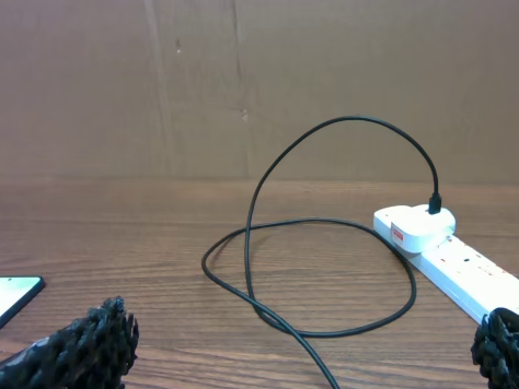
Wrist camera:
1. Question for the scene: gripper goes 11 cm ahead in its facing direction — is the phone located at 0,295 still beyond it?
Yes
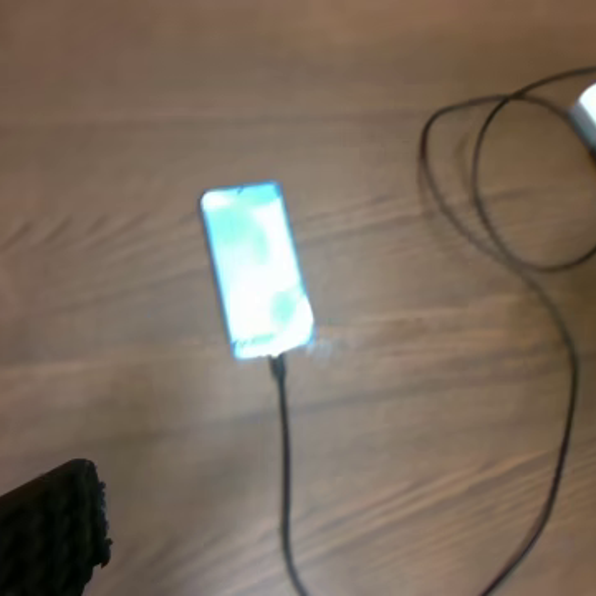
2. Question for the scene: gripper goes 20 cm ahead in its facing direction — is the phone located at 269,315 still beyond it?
Yes
